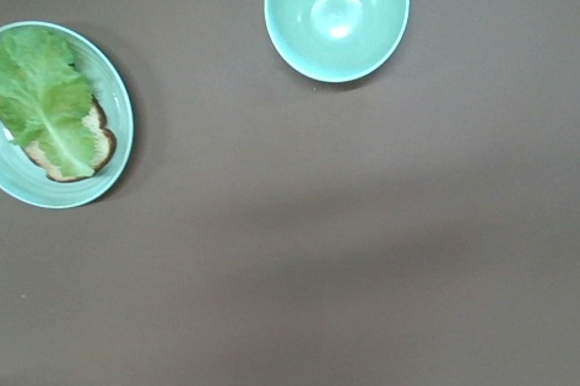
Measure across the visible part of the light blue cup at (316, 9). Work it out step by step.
Physical span ≈ 13.6 cm
Edges: (265, 9), (408, 9)
Span in pixels = 408 - 265 = 143 px
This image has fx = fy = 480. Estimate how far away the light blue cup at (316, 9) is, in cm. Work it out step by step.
Distance from the camera = focal length * physical span / span in pixels = 480 * 13.6 / 143 = 45.7 cm
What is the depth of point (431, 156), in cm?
51.8
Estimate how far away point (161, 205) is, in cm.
55.6
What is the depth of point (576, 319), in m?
0.552
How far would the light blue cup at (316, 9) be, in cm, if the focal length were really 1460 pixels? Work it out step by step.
Distance from the camera = focal length * physical span / span in pixels = 1460 * 13.6 / 143 = 138.9 cm
